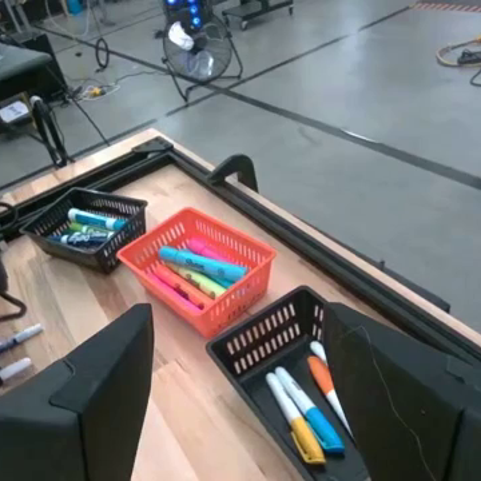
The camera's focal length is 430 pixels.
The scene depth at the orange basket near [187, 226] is 0.545 metres.
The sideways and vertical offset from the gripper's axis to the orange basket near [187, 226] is 0.023 metres to the left and 0.118 metres down.
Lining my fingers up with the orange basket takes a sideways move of 0.023 metres to the left.
